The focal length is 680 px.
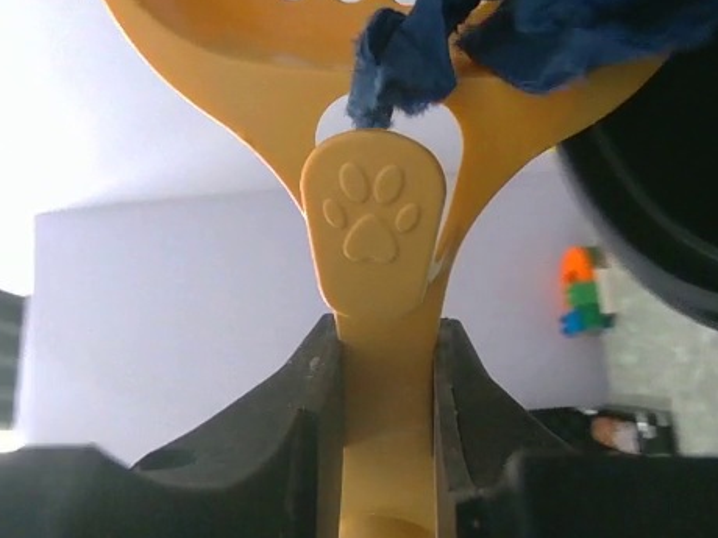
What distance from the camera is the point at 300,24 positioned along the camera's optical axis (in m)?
0.118

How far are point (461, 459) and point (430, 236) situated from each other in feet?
0.144

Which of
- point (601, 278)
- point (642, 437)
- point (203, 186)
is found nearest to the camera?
point (642, 437)

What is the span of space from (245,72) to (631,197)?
0.076 m

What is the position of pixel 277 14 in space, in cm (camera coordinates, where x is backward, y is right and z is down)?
(-11.9, -1.4, -4.5)

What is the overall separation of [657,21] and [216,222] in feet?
3.444

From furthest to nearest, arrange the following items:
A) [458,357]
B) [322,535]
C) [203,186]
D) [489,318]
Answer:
[203,186] > [489,318] > [458,357] > [322,535]

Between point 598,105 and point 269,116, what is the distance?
5.2cm

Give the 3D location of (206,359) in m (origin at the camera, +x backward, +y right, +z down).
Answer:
(-1.070, -0.230, 0.137)

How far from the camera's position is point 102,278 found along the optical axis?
110.4cm

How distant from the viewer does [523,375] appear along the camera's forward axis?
1.040m

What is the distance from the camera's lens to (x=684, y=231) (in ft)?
0.374

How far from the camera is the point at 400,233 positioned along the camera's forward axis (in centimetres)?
10.6

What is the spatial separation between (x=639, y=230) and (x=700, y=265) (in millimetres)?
16

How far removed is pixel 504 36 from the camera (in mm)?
99

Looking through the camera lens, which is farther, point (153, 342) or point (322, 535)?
point (153, 342)

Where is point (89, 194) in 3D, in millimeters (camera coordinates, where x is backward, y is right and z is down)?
(-1096, -418, -118)

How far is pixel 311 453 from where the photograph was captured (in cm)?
7.4

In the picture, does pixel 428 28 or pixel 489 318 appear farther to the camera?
pixel 489 318

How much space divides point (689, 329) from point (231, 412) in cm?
70.4

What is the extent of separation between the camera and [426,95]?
0.096 meters

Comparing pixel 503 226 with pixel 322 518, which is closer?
pixel 322 518

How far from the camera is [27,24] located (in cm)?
75.7
